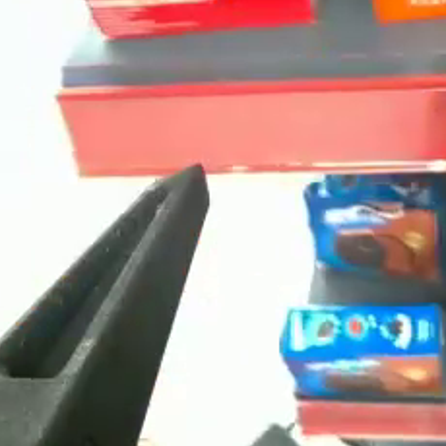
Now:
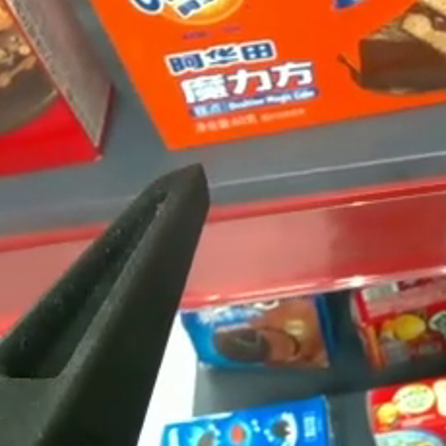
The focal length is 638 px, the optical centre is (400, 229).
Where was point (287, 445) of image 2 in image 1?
[401, 342]
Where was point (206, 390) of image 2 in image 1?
[322, 287]
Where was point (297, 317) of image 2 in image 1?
[418, 230]
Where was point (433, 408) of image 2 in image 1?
out of view
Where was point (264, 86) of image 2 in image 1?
out of view
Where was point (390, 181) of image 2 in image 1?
out of view
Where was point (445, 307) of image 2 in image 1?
out of view
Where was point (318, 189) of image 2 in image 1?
out of view
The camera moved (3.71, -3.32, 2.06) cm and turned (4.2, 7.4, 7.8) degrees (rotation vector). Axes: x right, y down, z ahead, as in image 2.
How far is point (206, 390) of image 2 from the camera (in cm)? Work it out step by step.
Same point in image 1: (322, 287)
Lens distortion: small
Without the rotation = (322, 287) rotated by (-4.2, -7.4, -7.8) degrees = (248, 353)
Parallax in x = 248 − 206 = 42 px
Pixels from centre = 248 − 400 = -152 px
Depth = (focal length × move right − pixels from centre × move ahead) / parallax = (638 × 3.71 − (-152) × 2.06) / 42 = (2366.98 − (-313.12)) / 42 = 2680.1 / 42 = 63.8 cm
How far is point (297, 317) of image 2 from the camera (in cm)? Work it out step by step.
Same point in image 1: (418, 230)
Lens distortion: small
Without the rotation = (418, 230) rotated by (-4.2, -7.4, -7.8) degrees = (339, 280)
Parallax in x = 339 − 297 = 42 px
Pixels from centre = 339 − 400 = -61 px
Depth = (focal length × move right − pixels from centre × move ahead) / parallax = (638 × 3.71 − (-61) × 2.06) / 42 = (2366.98 − (-125.66)) / 42 = 2492.64 / 42 = 59.3 cm
